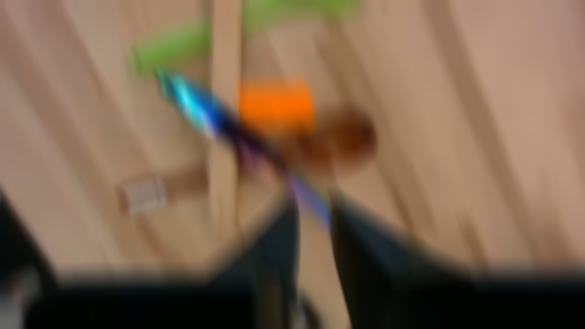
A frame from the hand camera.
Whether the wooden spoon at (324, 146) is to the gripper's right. yes
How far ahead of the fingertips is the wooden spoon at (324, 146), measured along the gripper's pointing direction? 11.9 centimeters
